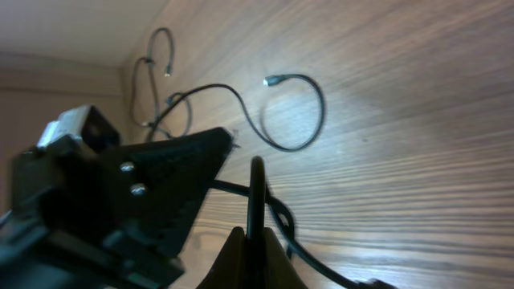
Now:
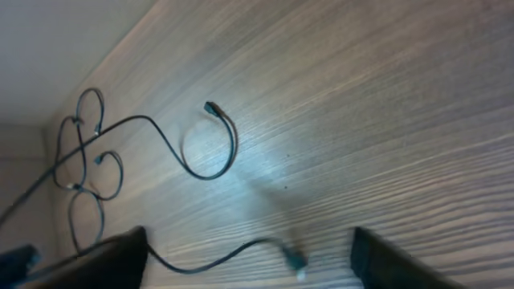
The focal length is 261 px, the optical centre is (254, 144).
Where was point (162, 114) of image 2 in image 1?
[232, 54]
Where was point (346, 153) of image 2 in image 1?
[450, 106]
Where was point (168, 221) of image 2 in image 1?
[233, 163]
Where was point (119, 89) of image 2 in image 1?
[188, 28]
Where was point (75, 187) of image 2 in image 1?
[149, 125]
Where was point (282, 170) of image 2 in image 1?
[362, 121]
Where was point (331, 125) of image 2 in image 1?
[434, 71]
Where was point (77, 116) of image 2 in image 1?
[149, 56]
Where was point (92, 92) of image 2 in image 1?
[162, 32]
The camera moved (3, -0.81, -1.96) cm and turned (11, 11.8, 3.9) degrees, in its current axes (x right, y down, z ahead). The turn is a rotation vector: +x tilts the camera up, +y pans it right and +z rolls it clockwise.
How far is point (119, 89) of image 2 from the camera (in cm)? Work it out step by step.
Same point in image 1: (188, 28)
Lens distortion: small
Corrected for the turn = (188, 28) rotated by (-11, -11.8, -3.9) degrees = (127, 84)
Disparity in x = 127 - 119 = 8 px, too small to triangulate
Depth by eye ~ 63.7 cm
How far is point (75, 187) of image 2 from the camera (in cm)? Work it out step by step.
Same point in image 1: (149, 125)
Lens distortion: small
Corrected for the turn = (149, 125) rotated by (-11, -11.8, -3.9) degrees = (79, 186)
Disparity in x = 79 - 75 = 4 px, too small to triangulate
Depth by eye ~ 74.3 cm
